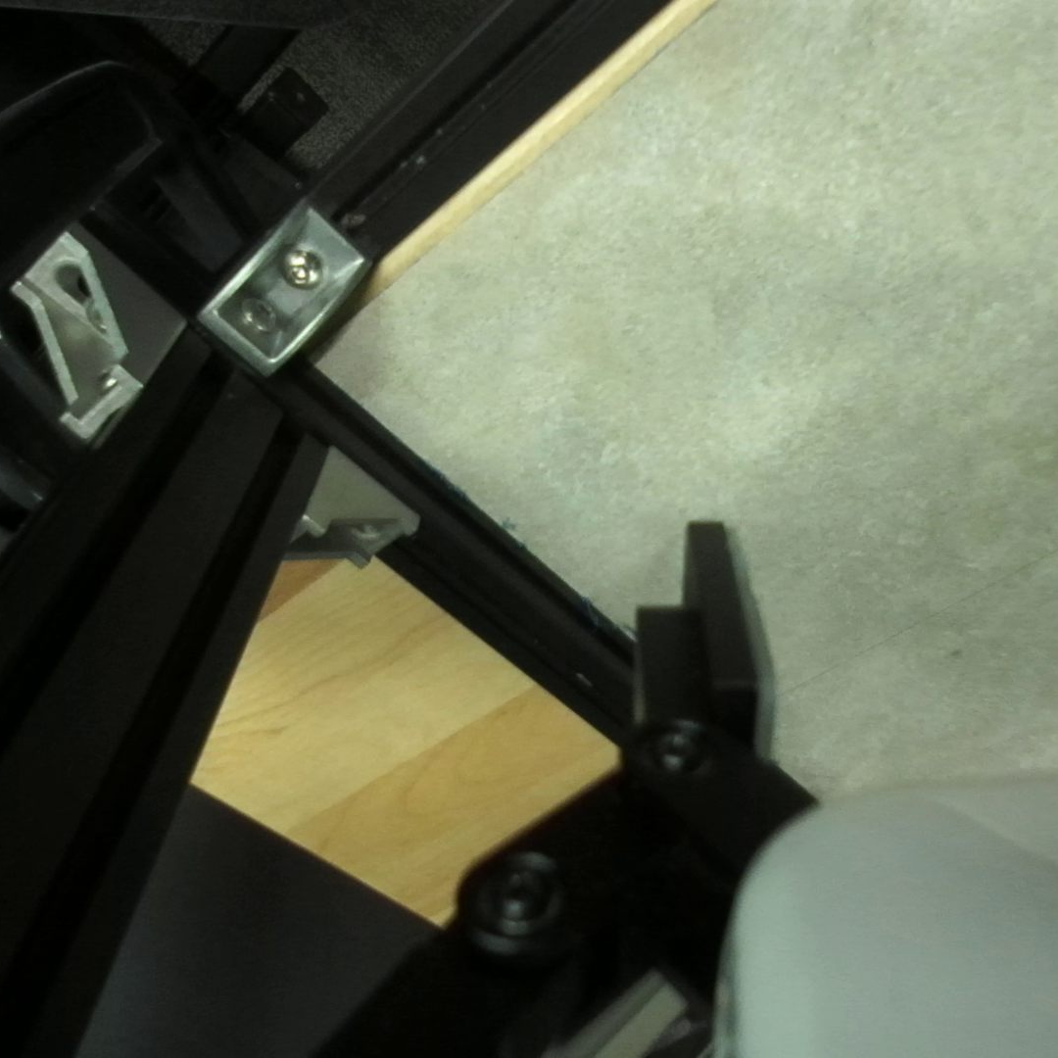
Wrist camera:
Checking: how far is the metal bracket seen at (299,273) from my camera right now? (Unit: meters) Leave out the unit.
0.230
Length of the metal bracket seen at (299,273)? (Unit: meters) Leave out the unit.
0.034
